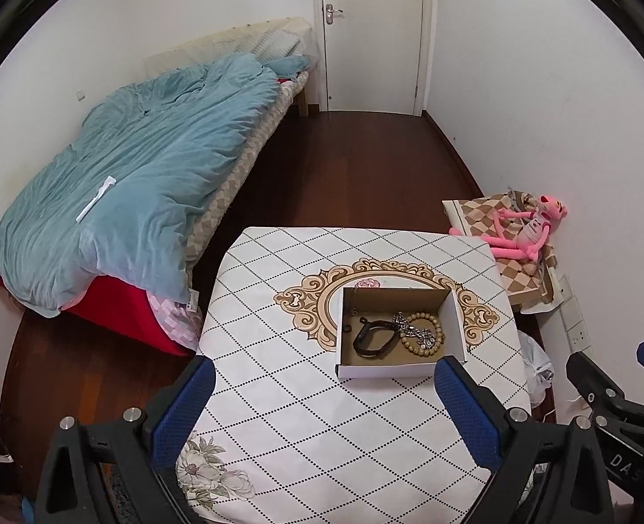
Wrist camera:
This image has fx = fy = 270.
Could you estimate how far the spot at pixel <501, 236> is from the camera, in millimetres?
827 millimetres.
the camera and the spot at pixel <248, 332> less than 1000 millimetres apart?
Yes.
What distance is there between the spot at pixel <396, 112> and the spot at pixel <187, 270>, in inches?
91.6 inches.
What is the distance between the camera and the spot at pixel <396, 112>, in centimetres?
214.3 centimetres.
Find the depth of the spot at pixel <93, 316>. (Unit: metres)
0.630 metres.
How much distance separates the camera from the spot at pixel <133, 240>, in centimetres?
41.7 centimetres.
